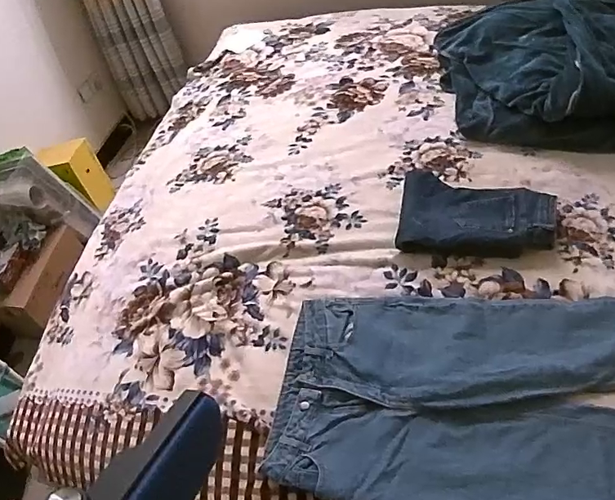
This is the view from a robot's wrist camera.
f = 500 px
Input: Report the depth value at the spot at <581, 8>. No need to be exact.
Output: In this image, the depth of the spot at <581, 8> is roughly 111 cm.
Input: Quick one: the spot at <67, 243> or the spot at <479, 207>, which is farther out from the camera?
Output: Comparing how far the spot at <479, 207> and the spot at <67, 243> are from the camera, the farther is the spot at <67, 243>.
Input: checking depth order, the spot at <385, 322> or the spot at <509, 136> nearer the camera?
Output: Weighing the spot at <385, 322> against the spot at <509, 136> for camera distance, the nearer is the spot at <385, 322>.
